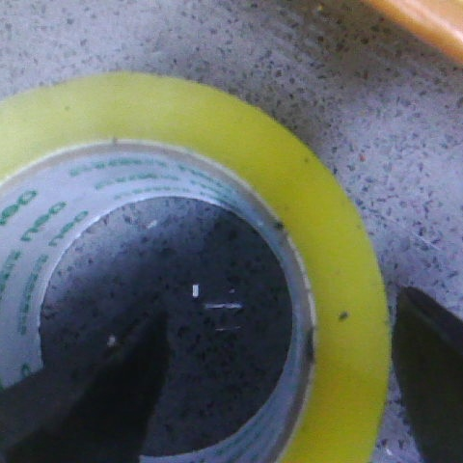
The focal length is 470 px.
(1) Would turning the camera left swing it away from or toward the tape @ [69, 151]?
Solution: toward
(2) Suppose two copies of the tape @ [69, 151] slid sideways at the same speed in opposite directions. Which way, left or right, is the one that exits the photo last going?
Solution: right
